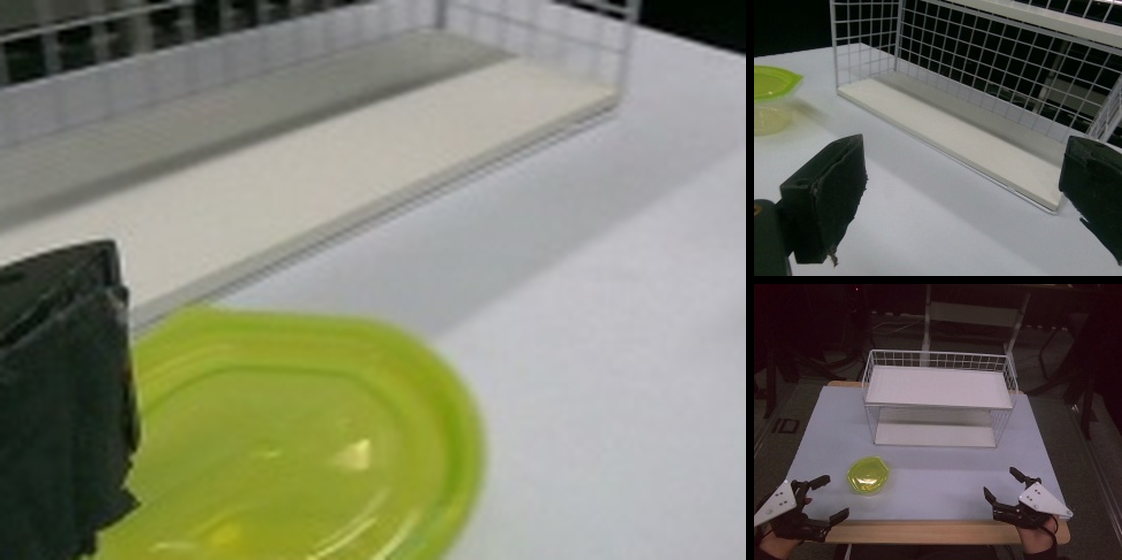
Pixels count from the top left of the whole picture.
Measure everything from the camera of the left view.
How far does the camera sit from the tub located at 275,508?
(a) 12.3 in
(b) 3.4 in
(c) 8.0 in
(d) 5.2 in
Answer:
c
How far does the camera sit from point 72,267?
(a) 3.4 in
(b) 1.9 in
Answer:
a
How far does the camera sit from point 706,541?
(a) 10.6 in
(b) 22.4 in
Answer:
a
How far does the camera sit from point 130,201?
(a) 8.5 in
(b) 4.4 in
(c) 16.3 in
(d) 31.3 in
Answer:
c
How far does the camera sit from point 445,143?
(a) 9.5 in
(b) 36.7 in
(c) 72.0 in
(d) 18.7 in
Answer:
d
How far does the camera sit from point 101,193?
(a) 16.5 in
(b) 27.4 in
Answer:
a
